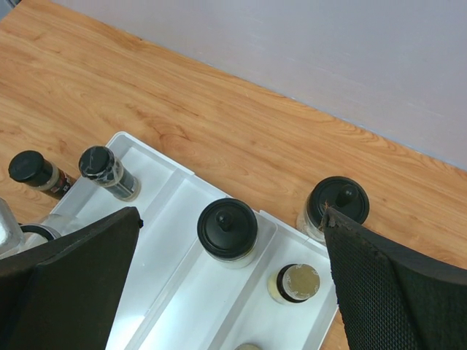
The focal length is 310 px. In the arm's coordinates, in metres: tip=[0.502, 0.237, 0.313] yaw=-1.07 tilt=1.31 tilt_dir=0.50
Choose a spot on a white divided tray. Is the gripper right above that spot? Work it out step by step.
White divided tray: at (196, 305)
Where the gripper would land: (240, 282)
Error right in the image ≈ -0.056 m
Error up in the image ≈ -0.029 m
Image right, in the arm's axes = (cos(yaw), sin(yaw)) = (cos(-1.07), sin(-1.07)) = (0.480, -0.877)
Image up, in the arm's axes = (-sin(yaw), cos(yaw)) = (0.877, 0.480)
Move = error right × image right + error up × image up = -0.056 × (0.480, -0.877) + (-0.029) × (0.877, 0.480) = (-0.052, 0.035) m
Goal = tip + move = (0.502, 0.237) + (-0.052, 0.035) = (0.450, 0.272) m
Distance to move = √((-0.052)² + 0.035²) = 0.063 m
Lined up (within 0.02 m)? 0.063 ≥ 0.02, so no
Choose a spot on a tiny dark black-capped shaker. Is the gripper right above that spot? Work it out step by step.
Tiny dark black-capped shaker: at (33, 171)
Where the gripper would land: (240, 282)
Error right in the image ≈ -0.238 m
Error up in the image ≈ 0.110 m
Image right, in the arm's axes = (cos(yaw), sin(yaw)) = (cos(-1.07), sin(-1.07)) = (0.480, -0.877)
Image up, in the arm's axes = (-sin(yaw), cos(yaw)) = (0.877, 0.480)
Move = error right × image right + error up × image up = -0.238 × (0.480, -0.877) + 0.110 × (0.877, 0.480) = (-0.018, 0.262) m
Goal = tip + move = (0.502, 0.237) + (-0.018, 0.262) = (0.484, 0.499) m
Distance to move = √((-0.018)² + 0.262²) = 0.263 m
Lined up (within 0.02 m)? 0.263 ≥ 0.02, so no
